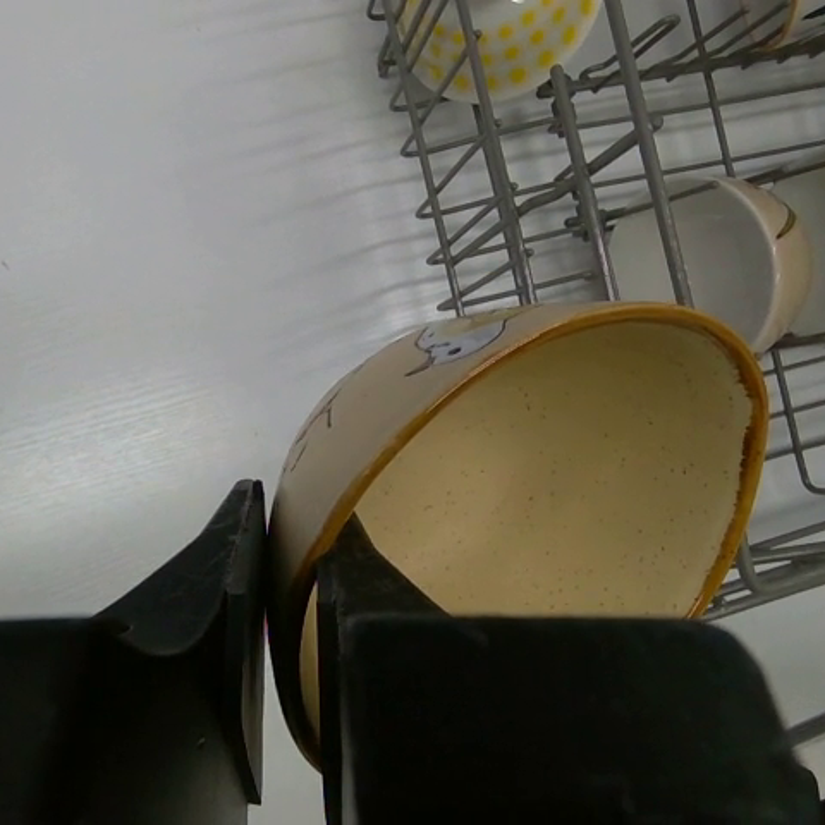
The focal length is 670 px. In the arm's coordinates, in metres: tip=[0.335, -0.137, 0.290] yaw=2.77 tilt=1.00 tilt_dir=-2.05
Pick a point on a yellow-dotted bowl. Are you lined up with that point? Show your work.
Yellow-dotted bowl: at (526, 35)
Spot straight below the gripper: (301, 495)
Gap right in the image ≈ 0.142 m
Gap up in the image ≈ 0.243 m
Image right, in the arm's axes = (cos(yaw), sin(yaw)) = (cos(2.77), sin(2.77)) = (-0.932, 0.363)
Image up, in the arm's axes = (-sin(yaw), cos(yaw)) = (-0.363, -0.932)
Move = gap right × image right + gap up × image up = 0.142 × (-0.932, 0.363) + 0.243 × (-0.363, -0.932) = (-0.221, -0.175) m
New position = tip + move = (0.335, -0.137) + (-0.221, -0.175) = (0.114, -0.312) m
Length of the move = √((-0.221)² + (-0.175)²) = 0.282 m
Lined up (within 0.02 m)? 0.282 ≥ 0.02, so no
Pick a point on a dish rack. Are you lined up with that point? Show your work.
Dish rack: at (600, 112)
Spot straight below the gripper: (301, 495)
Gap right in the image ≈ 0.237 m
Gap up in the image ≈ 0.258 m
Image right, in the arm's axes = (cos(yaw), sin(yaw)) = (cos(2.77), sin(2.77)) = (-0.932, 0.363)
Image up, in the arm's axes = (-sin(yaw), cos(yaw)) = (-0.363, -0.932)
Move = gap right × image right + gap up × image up = 0.237 × (-0.932, 0.363) + 0.258 × (-0.363, -0.932) = (-0.315, -0.154) m
New position = tip + move = (0.335, -0.137) + (-0.315, -0.154) = (0.020, -0.291) m
Length of the move = √((-0.315)² + (-0.154)²) = 0.351 m
Lined up (within 0.02 m)? 0.351 ≥ 0.02, so no
